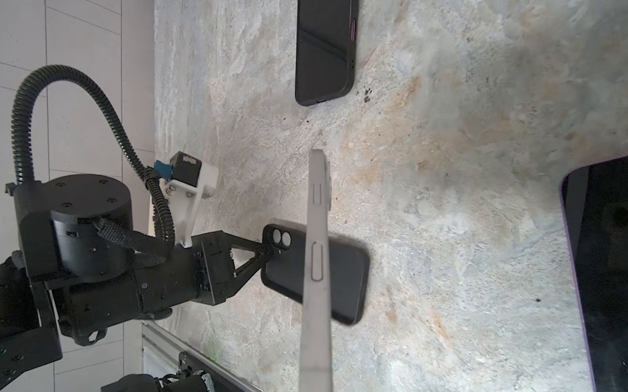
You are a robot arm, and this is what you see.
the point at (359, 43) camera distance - 32.0 centimeters.
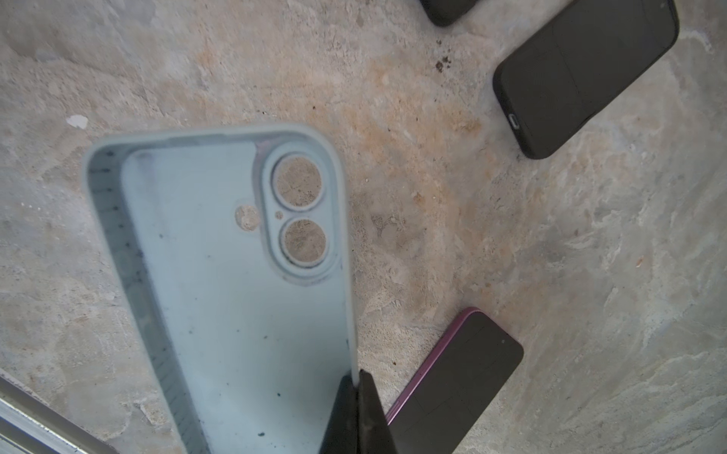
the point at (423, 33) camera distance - 16.8 centimeters.
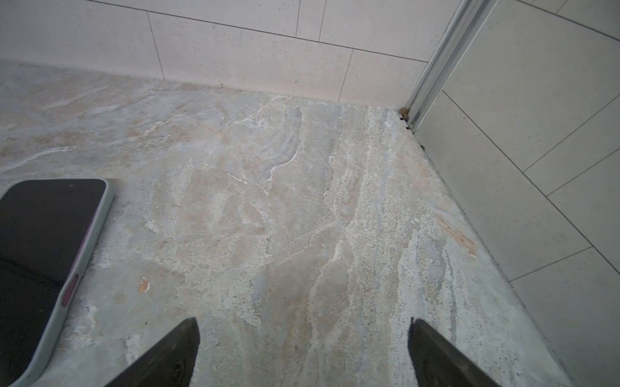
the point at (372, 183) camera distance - 28.5 centimeters.
